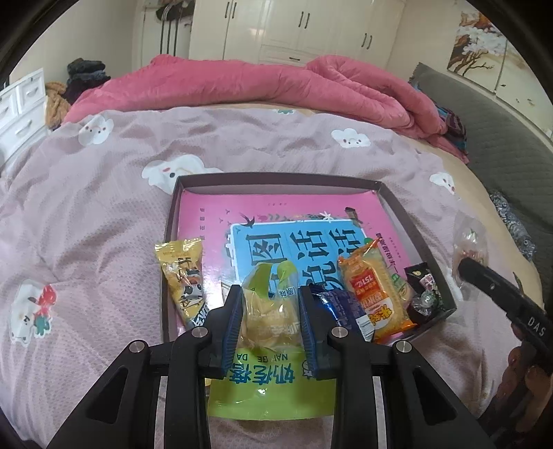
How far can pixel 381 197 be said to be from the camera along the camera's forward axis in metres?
0.306

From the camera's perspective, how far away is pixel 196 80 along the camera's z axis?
0.460 metres

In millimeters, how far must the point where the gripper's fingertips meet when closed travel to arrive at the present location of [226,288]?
70

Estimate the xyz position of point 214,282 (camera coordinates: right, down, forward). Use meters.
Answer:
(-0.053, 0.042, 0.188)

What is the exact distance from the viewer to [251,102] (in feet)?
1.820

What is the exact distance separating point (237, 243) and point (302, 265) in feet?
0.233

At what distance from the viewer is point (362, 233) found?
10.32 inches

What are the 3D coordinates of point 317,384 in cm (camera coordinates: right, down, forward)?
(2.5, 8.4, 9.8)

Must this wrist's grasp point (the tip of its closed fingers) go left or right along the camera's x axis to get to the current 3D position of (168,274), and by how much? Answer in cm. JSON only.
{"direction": "left", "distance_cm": 7.9}

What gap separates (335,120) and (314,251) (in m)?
0.388

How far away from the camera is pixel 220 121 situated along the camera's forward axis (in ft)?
1.211

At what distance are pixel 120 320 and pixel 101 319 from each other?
0.023 m

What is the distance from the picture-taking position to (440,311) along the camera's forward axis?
7.17 inches

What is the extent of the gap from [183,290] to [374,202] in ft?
0.938

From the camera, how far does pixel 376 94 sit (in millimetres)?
672

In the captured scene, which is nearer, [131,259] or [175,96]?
[131,259]

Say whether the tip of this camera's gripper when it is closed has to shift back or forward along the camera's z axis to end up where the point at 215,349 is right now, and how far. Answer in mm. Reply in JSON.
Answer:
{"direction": "back", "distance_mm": 59}

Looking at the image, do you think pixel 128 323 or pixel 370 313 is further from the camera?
pixel 370 313

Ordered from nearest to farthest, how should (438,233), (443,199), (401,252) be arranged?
1. (401,252)
2. (438,233)
3. (443,199)

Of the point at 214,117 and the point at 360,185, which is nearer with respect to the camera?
the point at 360,185

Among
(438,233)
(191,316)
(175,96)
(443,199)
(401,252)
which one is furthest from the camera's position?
(175,96)

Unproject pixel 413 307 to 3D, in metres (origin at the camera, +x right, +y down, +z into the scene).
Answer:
(0.140, 0.070, 0.169)

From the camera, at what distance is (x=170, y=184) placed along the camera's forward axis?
0.249m

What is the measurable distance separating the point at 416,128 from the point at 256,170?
1.007 meters

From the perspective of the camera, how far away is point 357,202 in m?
0.296

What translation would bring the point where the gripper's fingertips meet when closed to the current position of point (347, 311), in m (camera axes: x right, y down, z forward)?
(0.058, 0.023, 0.020)

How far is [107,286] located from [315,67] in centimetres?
102.4
